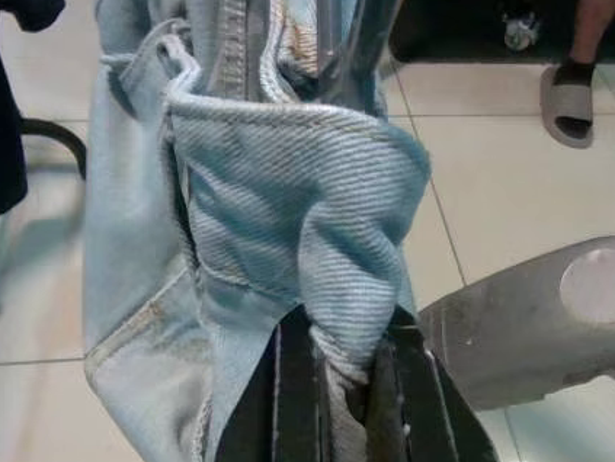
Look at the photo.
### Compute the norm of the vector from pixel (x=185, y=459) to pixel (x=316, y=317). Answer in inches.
~2.8 inches.

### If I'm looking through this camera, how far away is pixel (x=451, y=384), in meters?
~0.079 meters.

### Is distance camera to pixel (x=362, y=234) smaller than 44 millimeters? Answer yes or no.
No.

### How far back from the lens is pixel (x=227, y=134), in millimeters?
~86 millimeters.

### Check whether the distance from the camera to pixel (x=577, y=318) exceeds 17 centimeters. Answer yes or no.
Yes.

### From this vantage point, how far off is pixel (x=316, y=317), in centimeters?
~8.4 centimeters.

